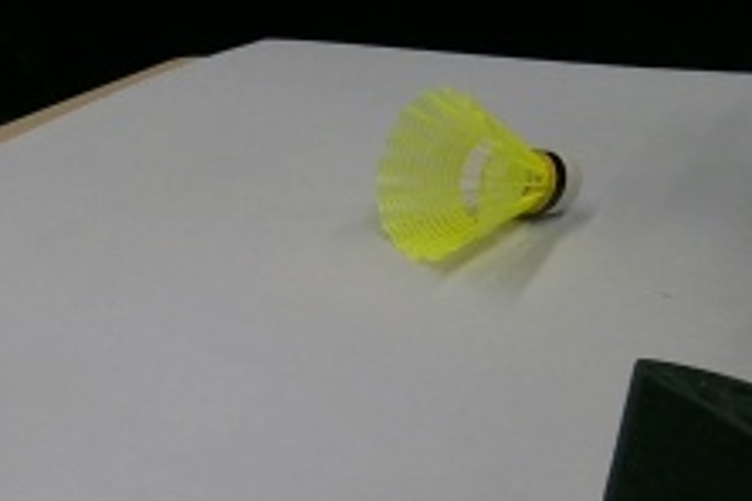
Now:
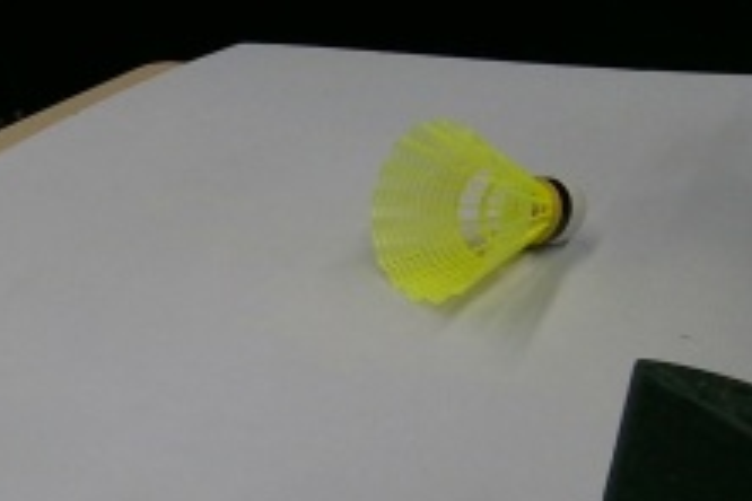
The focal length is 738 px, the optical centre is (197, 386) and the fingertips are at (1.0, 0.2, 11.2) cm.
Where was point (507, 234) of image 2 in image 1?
[505, 202]
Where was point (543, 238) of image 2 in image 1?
[538, 207]
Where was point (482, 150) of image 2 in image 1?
[482, 118]
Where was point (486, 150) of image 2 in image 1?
[485, 118]
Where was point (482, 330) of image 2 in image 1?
[477, 286]
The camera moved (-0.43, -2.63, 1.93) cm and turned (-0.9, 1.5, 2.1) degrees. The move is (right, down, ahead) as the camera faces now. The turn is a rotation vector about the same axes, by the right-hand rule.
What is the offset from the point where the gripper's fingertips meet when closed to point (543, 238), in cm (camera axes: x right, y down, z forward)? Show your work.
Match in image 1: (538, 207)
Lens distortion: small
With the camera's turn undone = (538, 207) rotated by (0.9, -1.5, -2.1) degrees = (509, 185)
Shift in y = 185 - 238 = -53 px
Pixels from centre = 185 - 386 = -201 px
Depth = (focal length * move down - pixels from centre * move ahead) / shift = (738 * (-2.63) - (-201) * 1.93) / (-53) = (-1940.94 - (-387.93)) / (-53) = -1553.01 / (-53) = 29.3 cm
Right of the camera = (x - centre x) * depth / focal length = (543 - 197) * 29.3 / 738 = 13.7 cm
Down from the camera = (y - centre y) * depth / focal length = (238 - 386) * 29.3 / 738 = -5.9 cm
Offset = (right, down, depth) - fingertips = (13.7, -5.9, 29.3) - (1.0, 0.2, 11.2) = (12.7, -6.1, 18.1) cm
Would the fingertips close on that exact spot? no
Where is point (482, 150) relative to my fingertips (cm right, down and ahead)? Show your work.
Match in image 1: (482, 118)
Lens distortion: small
With the camera's turn undone = (482, 118) rotated by (0.9, -1.5, -2.1) degrees = (451, 98)
Shift in y = 98 - 150 = -52 px
Pixels from centre = 98 - 386 = -288 px
Depth = (focal length * move down - pixels from centre * move ahead) / shift = (738 * (-2.63) - (-288) * 1.93) / (-52) = (-1940.94 - (-555.84)) / (-52) = -1385.1 / (-52) = 26.6 cm
Right of the camera = (x - centre x) * depth / focal length = (482 - 197) * 26.6 / 738 = 10.3 cm
Down from the camera = (y - centre y) * depth / focal length = (150 - 386) * 26.6 / 738 = -8.5 cm
Offset = (right, down, depth) - fingertips = (10.3, -8.5, 26.6) - (1.0, 0.2, 11.2) = (9.3, -8.7, 15.4) cm
Would the fingertips close on that exact spot? no
